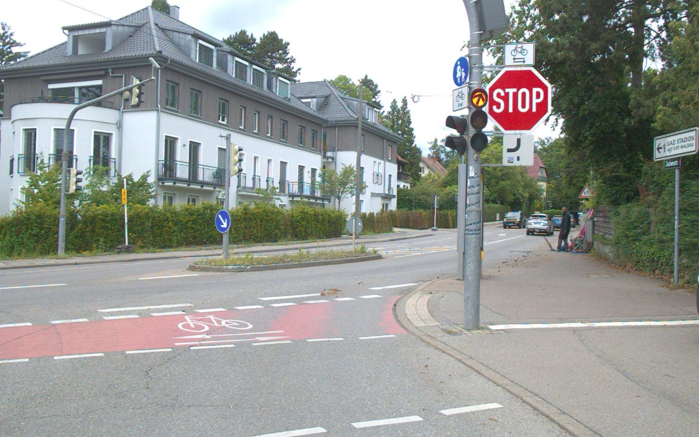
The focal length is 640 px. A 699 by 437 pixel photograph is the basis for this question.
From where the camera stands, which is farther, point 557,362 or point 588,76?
point 588,76

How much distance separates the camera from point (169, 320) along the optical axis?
9.26 metres

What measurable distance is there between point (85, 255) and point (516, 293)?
18.9 metres

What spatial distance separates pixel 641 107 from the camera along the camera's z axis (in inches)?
617

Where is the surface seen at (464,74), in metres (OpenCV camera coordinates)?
(1.67, -1.99, 9.19)

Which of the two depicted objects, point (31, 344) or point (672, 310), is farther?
point (672, 310)

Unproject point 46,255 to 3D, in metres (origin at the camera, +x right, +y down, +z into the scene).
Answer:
(-11.85, 1.39, 25.21)

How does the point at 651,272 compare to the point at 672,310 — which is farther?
the point at 651,272

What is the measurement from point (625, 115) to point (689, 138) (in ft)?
21.6

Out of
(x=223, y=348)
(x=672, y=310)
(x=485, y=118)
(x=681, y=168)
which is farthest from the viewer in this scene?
(x=681, y=168)

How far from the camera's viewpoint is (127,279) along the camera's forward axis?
1496 cm

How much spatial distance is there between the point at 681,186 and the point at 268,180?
35.3 m

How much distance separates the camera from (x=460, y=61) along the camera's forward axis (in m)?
9.31

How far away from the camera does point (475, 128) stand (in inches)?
348

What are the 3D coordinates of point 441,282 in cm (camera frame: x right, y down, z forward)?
(203, 135, 1407)

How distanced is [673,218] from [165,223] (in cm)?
2137

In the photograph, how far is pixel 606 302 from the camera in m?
11.2

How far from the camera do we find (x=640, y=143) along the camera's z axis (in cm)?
2143

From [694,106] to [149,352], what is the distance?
11565mm

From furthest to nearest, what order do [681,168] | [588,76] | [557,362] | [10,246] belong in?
[10,246]
[588,76]
[681,168]
[557,362]

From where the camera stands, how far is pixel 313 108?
62005 millimetres

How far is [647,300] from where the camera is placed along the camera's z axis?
11.4 m

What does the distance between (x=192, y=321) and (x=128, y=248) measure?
1904 centimetres
